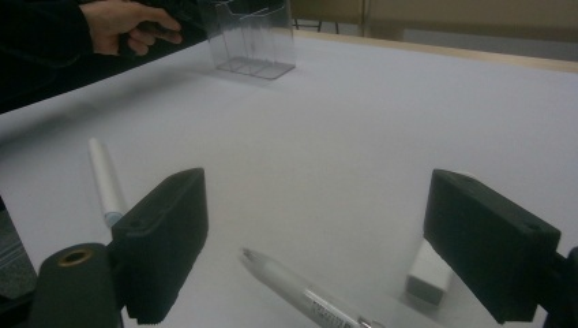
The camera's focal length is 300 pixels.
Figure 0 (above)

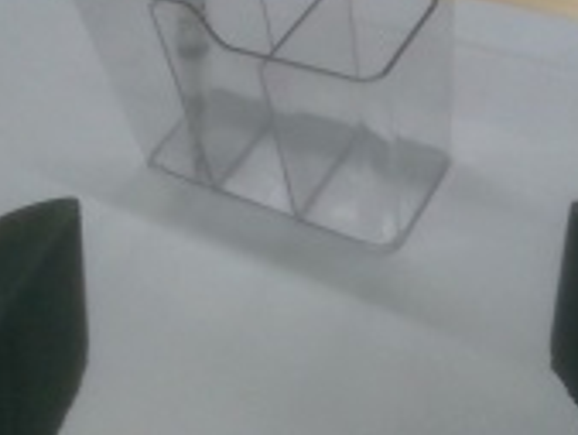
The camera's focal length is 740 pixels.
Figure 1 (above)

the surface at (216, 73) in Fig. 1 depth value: 25.5 centimeters
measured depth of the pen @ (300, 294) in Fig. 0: 17.4 centimeters
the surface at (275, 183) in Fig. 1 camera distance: 29.0 centimeters
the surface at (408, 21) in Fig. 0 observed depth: 161.8 centimeters
